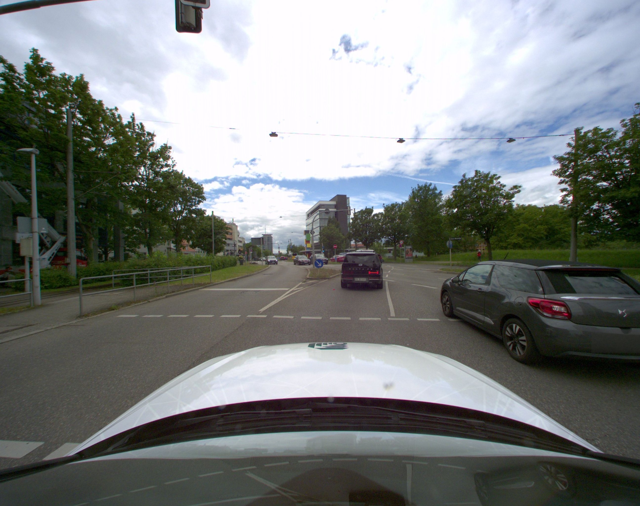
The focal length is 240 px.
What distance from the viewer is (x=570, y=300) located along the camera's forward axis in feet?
9.49

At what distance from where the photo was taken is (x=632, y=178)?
1522cm

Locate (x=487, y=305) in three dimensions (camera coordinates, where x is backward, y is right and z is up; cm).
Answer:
(-415, 282, -92)

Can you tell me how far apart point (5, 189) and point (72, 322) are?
15227mm

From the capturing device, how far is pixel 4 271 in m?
14.4

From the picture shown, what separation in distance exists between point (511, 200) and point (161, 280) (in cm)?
3054

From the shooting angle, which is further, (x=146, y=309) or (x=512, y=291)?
(x=146, y=309)

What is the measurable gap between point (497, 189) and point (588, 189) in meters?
7.33

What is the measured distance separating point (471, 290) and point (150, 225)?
28243 millimetres

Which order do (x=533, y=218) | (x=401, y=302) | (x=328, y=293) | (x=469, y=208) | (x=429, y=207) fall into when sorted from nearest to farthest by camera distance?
(x=401, y=302)
(x=328, y=293)
(x=469, y=208)
(x=429, y=207)
(x=533, y=218)

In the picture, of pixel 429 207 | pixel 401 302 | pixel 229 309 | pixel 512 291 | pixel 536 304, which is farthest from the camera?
pixel 429 207

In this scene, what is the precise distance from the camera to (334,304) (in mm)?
7690

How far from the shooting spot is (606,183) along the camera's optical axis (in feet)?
51.5

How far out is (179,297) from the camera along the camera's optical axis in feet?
31.3

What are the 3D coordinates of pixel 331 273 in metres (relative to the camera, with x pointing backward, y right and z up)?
(-18.92, 0.56, -1.68)

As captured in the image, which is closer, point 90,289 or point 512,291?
point 512,291

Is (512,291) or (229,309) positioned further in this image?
(229,309)

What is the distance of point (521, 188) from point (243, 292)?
2628 cm

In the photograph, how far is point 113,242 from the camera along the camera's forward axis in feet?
99.1

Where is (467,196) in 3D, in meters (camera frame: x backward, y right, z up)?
(-24.23, 14.46, 5.54)

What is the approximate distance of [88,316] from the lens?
21.6ft

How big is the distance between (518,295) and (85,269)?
2254cm

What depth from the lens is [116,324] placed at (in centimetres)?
576
